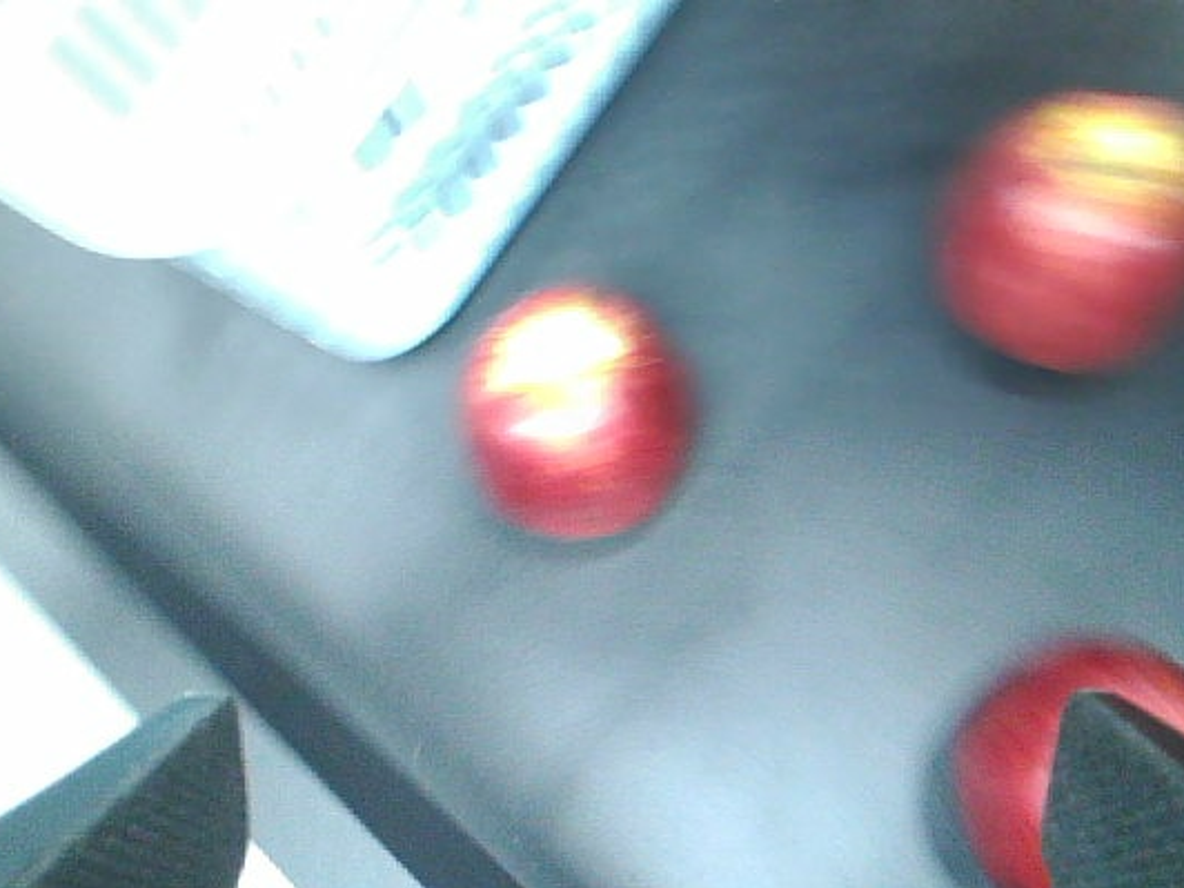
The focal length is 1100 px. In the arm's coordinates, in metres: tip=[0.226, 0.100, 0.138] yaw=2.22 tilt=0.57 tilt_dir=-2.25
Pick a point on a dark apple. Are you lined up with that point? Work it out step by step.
Dark apple: pixel (577, 406)
Where the gripper would land: (749, 732)
Error right in the picture ≈ -0.044 m
Error up in the picture ≈ 0.089 m
Picture right, in the arm's axes = (cos(yaw), sin(yaw)) = (cos(2.22), sin(2.22)) = (-0.605, 0.797)
Picture up, in the arm's axes = (-sin(yaw), cos(yaw)) = (-0.797, -0.605)
Move = error right × picture right + error up × picture up = -0.044 × (-0.605, 0.797) + 0.089 × (-0.797, -0.605) = (-0.044, -0.089) m
Target = tip + move = (0.226, 0.100) + (-0.044, -0.089) = (0.182, 0.011) m
Length of the move = √((-0.044)² + (-0.089)²) = 0.099 m
Lined up (within 0.02 m)? 0.099 ≥ 0.02, so no
